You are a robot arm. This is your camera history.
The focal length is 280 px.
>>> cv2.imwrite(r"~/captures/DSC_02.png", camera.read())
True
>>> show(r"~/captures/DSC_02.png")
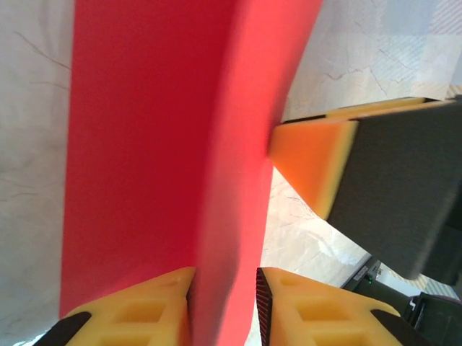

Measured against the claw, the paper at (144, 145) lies left.
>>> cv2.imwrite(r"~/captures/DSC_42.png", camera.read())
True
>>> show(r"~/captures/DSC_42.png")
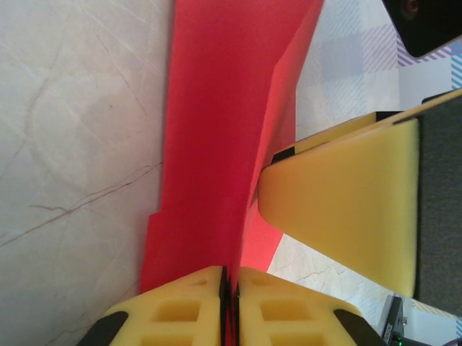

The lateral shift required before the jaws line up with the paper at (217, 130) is 0.4 cm left.
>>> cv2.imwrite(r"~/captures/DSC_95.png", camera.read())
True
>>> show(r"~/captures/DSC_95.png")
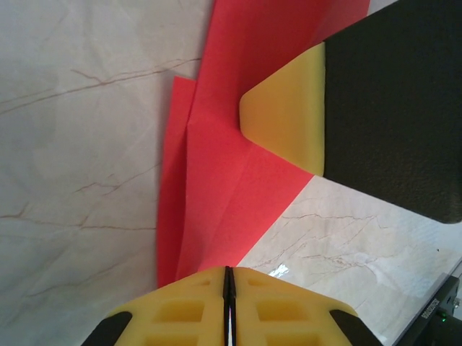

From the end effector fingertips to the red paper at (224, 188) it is 3.4 cm.
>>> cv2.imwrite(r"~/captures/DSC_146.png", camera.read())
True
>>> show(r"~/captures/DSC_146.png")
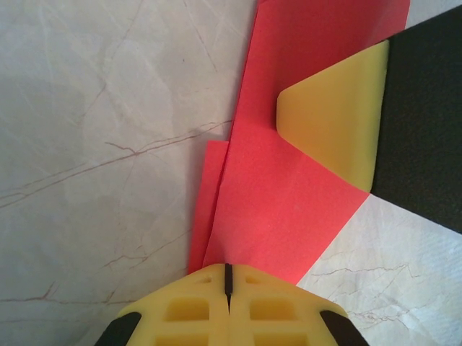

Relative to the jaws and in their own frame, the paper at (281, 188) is 1.9 cm right, 2.1 cm up and 2.5 cm forward.
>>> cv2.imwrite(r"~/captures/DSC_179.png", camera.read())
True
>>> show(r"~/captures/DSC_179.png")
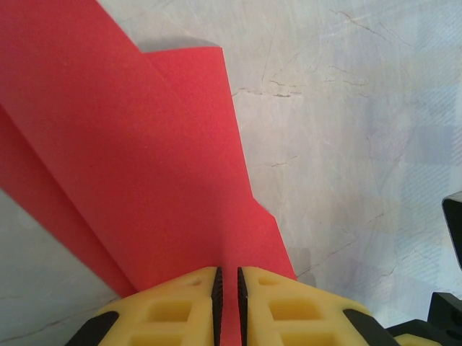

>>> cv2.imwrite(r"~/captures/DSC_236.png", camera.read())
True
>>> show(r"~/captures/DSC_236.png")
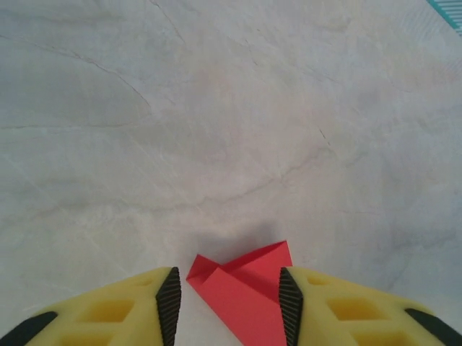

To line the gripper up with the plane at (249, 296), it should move 1.4 cm right and 8.2 cm down.
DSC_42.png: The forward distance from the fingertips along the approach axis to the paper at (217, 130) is 2.7 cm.
